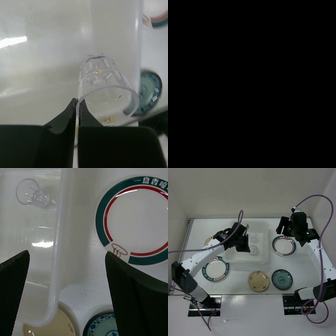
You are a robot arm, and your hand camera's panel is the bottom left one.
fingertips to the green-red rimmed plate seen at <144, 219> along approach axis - 7.3in
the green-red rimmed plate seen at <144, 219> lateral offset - 6.5in to the right
